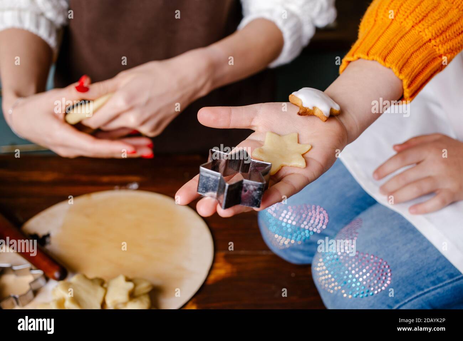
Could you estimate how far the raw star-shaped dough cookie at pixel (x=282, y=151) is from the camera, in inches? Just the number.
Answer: 20
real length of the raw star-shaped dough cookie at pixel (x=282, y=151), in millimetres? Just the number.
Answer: 50
